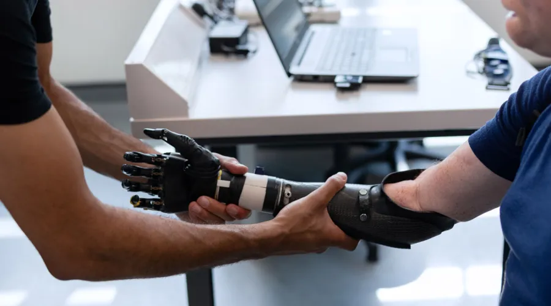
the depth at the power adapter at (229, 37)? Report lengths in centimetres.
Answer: Depth: 216.4 cm.
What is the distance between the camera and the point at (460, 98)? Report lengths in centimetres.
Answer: 188.1 cm or so.
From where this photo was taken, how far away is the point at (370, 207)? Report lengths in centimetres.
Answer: The depth is 171.2 cm.
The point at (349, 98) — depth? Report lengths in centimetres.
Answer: Depth: 190.3 cm.
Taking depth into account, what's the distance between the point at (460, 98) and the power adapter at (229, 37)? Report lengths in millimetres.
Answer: Close to 611 mm.
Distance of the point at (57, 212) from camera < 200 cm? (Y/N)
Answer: Y
